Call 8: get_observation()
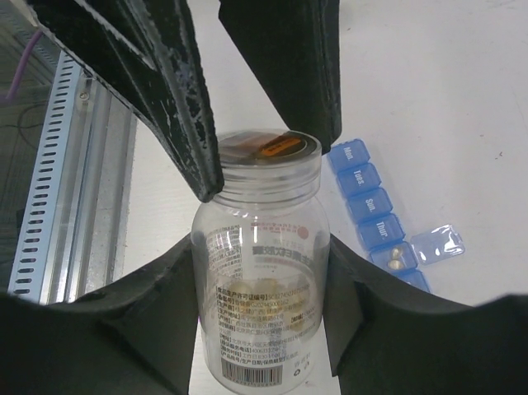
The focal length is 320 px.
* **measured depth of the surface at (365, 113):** 15 inches
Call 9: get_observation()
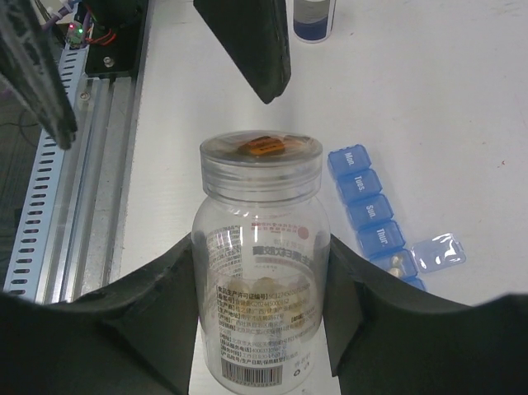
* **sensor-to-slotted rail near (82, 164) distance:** 15 inches
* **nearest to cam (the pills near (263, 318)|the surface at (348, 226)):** The pills near (263, 318)
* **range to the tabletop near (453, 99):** 14 inches
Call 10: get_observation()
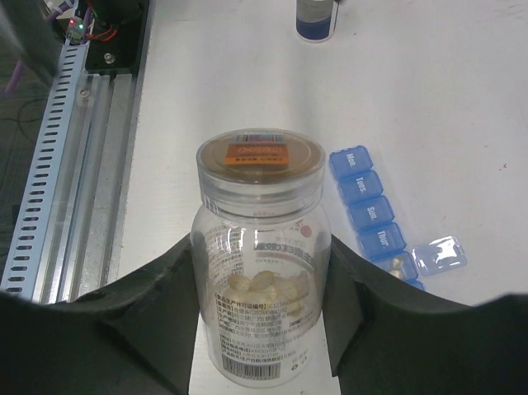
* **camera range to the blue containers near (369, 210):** 12 inches
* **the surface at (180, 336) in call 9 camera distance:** 4 inches
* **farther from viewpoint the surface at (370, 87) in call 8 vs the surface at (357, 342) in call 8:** The surface at (370, 87) in call 8
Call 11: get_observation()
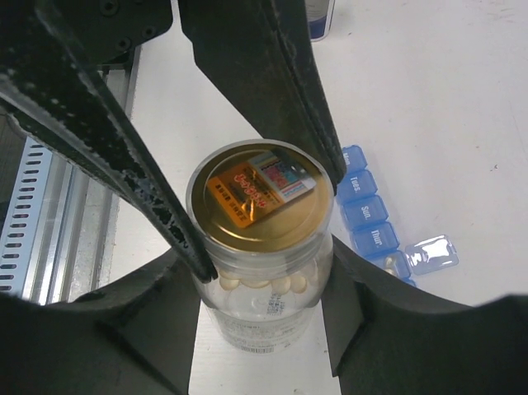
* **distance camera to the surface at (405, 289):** 3 inches
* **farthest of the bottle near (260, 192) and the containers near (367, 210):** The containers
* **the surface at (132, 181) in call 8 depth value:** 14 inches
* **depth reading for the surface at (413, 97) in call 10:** 15 inches
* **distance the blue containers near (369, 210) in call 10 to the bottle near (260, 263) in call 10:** 9 inches
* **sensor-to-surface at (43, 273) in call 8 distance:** 13 inches
